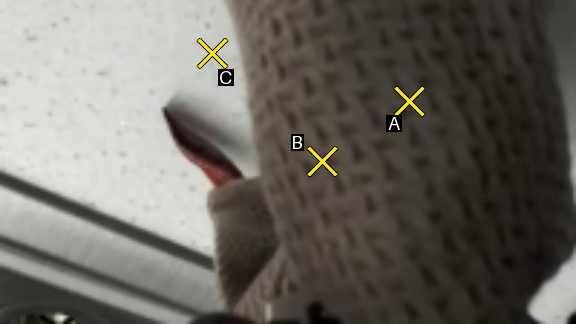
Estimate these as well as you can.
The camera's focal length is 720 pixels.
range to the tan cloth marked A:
117 mm
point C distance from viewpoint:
277 mm
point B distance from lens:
119 mm
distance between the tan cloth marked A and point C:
170 mm
